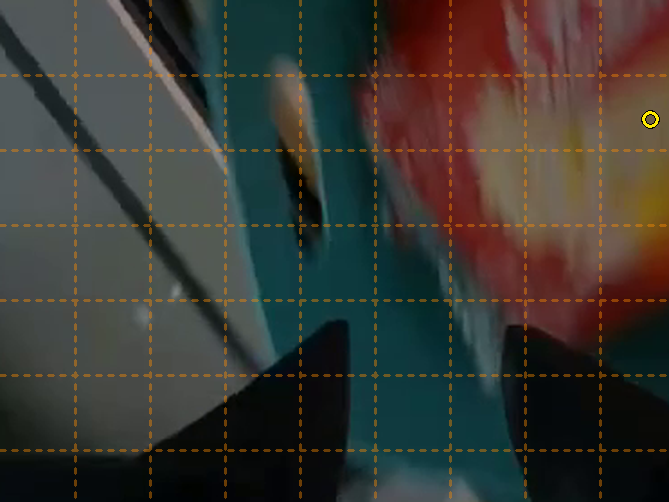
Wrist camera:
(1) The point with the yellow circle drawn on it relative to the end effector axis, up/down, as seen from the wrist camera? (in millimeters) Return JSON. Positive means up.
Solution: {"up_mm": 35}
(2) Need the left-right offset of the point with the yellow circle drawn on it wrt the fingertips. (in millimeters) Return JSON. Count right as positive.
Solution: {"right_mm": 63}
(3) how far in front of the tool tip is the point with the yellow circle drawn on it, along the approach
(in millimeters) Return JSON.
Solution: {"estimate_mm": 66}
